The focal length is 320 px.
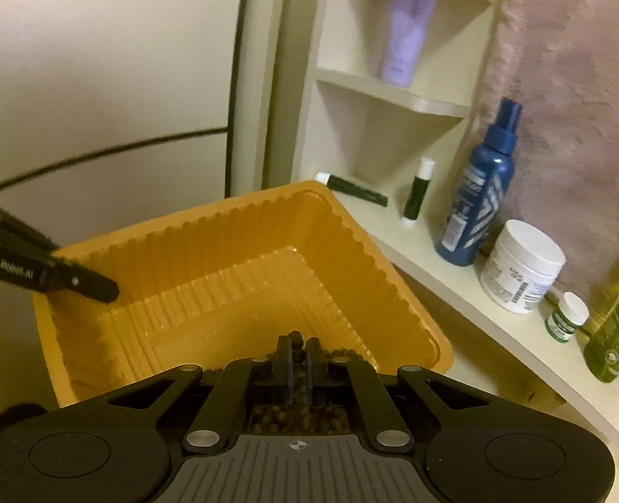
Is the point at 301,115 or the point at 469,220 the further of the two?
the point at 301,115

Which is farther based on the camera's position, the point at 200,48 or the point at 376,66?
the point at 200,48

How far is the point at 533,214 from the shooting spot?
23.2 cm

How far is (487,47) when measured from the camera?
223 mm

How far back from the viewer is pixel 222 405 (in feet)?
0.212

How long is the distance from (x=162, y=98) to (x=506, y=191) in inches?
16.90

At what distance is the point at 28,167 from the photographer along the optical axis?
0.953 feet

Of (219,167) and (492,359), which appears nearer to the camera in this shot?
(492,359)

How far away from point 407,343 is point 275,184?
1.194 ft

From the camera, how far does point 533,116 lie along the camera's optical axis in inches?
8.17

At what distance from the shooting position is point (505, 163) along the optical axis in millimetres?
213

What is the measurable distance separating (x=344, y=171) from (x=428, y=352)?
0.234 meters

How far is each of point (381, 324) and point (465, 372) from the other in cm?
12.4

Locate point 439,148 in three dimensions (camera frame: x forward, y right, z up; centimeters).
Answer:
(30.3, 13.5, 10.7)

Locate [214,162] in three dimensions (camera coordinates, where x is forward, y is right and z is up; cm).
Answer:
(49.8, -15.4, 14.6)

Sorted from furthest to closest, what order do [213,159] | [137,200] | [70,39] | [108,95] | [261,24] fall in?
1. [213,159]
2. [137,200]
3. [261,24]
4. [108,95]
5. [70,39]

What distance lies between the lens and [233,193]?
54.6 centimetres

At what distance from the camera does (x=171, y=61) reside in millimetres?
357

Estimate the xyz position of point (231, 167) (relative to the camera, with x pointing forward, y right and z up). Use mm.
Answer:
(523, -131, 144)

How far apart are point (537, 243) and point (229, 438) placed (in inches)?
10.21

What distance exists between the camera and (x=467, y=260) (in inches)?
10.29

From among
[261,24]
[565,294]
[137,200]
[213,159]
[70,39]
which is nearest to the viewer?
[565,294]

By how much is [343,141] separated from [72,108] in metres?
0.349
